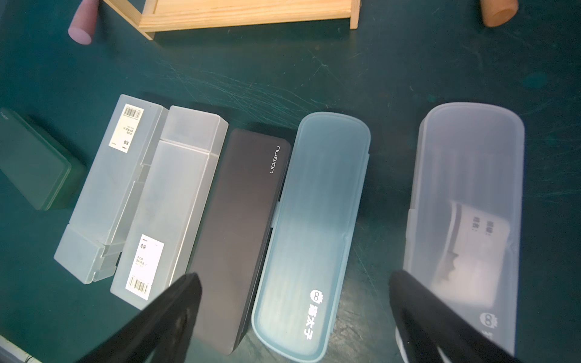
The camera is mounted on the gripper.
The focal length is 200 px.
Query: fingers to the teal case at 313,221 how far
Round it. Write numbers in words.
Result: Four inches.
